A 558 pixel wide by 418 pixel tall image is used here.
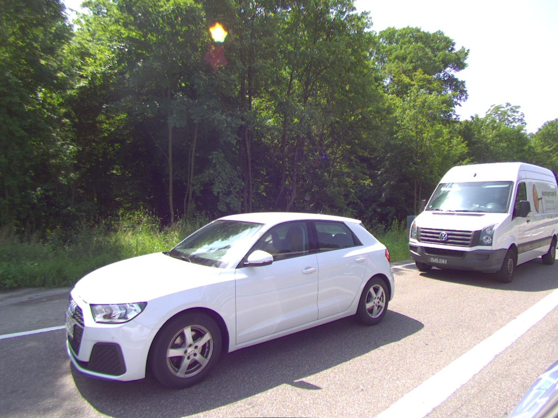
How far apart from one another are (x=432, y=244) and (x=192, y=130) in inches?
434

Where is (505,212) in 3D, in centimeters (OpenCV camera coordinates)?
(463, 7, 716)

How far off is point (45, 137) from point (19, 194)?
189cm

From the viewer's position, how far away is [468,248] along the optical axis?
273 inches

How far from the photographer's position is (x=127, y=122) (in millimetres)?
13891

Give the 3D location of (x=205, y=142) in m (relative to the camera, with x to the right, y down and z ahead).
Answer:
(-3.50, -3.04, 16.46)

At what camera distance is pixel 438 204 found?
9004 millimetres

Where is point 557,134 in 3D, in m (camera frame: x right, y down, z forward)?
(42.44, -10.89, 53.33)

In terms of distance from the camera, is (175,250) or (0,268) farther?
(0,268)

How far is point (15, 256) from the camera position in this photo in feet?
24.4

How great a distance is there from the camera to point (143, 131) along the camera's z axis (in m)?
19.1

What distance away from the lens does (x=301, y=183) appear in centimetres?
2098

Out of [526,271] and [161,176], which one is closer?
[526,271]

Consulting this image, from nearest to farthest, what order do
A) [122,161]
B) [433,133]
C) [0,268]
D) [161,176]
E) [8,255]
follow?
[0,268] → [8,255] → [122,161] → [161,176] → [433,133]

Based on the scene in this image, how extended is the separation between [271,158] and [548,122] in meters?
52.9

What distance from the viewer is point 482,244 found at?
22.4 ft

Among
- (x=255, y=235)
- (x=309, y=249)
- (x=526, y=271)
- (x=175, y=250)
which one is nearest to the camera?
(x=255, y=235)

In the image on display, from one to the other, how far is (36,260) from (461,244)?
9048 millimetres

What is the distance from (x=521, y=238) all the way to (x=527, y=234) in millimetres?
393

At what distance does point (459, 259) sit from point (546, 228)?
363cm

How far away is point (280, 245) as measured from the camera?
405cm

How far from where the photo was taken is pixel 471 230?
698 centimetres

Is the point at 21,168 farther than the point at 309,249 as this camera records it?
Yes
